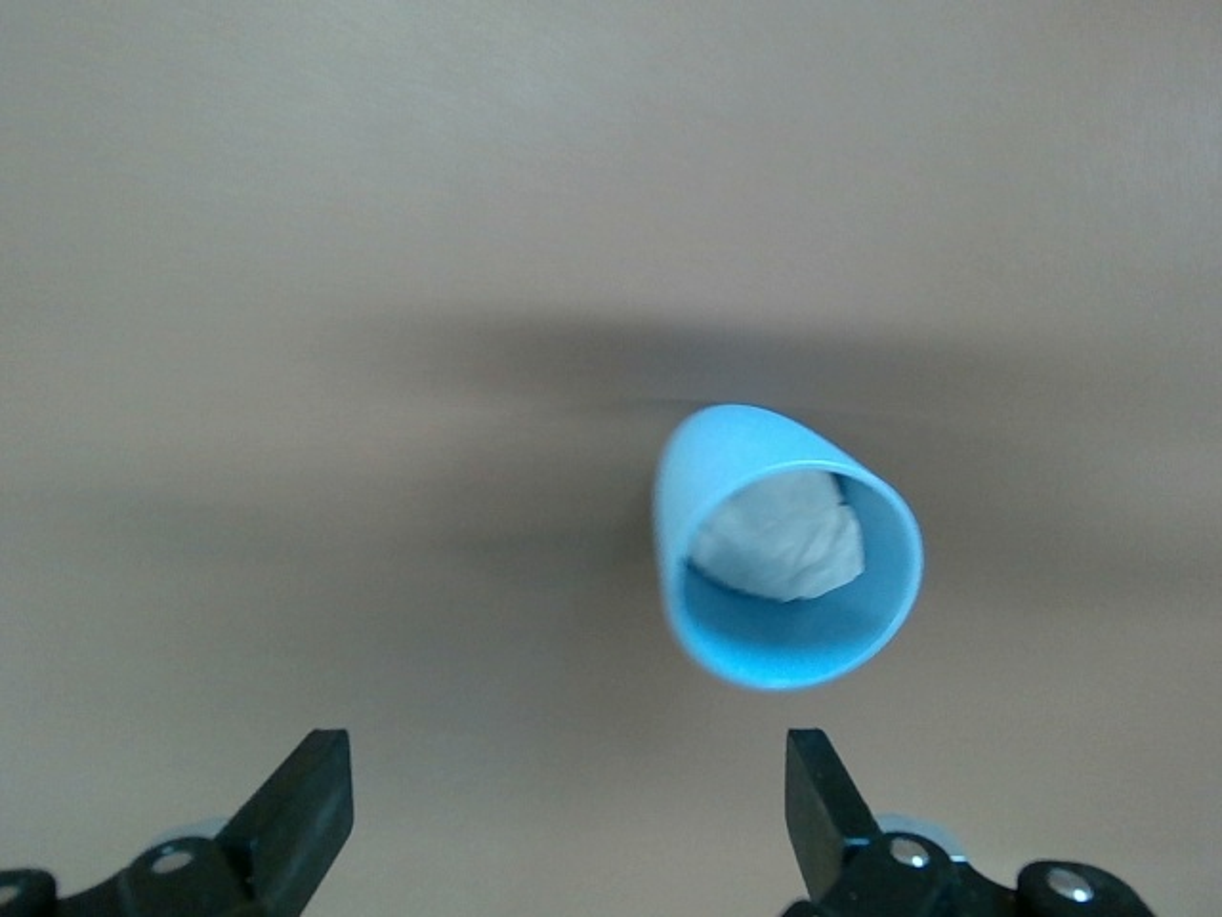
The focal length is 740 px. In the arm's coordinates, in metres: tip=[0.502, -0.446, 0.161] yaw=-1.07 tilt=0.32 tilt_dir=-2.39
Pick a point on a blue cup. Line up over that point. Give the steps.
Blue cup: at (760, 658)
Where the gripper would land: (560, 459)
Offset right in the picture ≈ 0.065 m
Offset up in the picture ≈ -0.034 m
Picture right, in the arm's axes = (cos(yaw), sin(yaw)) = (cos(-1.07), sin(-1.07)) = (0.480, -0.877)
Picture up, in the arm's axes = (-sin(yaw), cos(yaw)) = (0.877, 0.480)
Move = offset right × picture right + offset up × picture up = 0.065 × (0.480, -0.877) + (-0.034) × (0.877, 0.480) = (0.001, -0.073) m
Target = tip + move = (0.502, -0.446) + (0.001, -0.073) = (0.503, -0.519) m
Distance to move = √(0.001² + (-0.073)²) = 0.073 m
Lined up before moving (within 0.02 m)? 0.073 ≥ 0.02, so no
